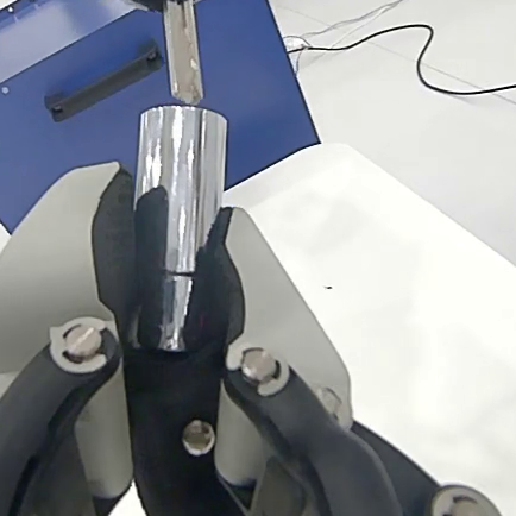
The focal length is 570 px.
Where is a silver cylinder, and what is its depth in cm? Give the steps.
Location: (180, 159)
Edge pixels: (169, 350), (184, 106)
Apparent size = sqrt((184 - 169)**2 + (350 - 106)**2) = 244 px
Physical size ~ 4.9 cm
Depth = focal length * physical size / apparent size = 570 * 4.9 / 244 = 11.4 cm
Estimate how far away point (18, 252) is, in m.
0.097
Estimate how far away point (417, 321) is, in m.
0.412
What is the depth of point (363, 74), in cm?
201.3
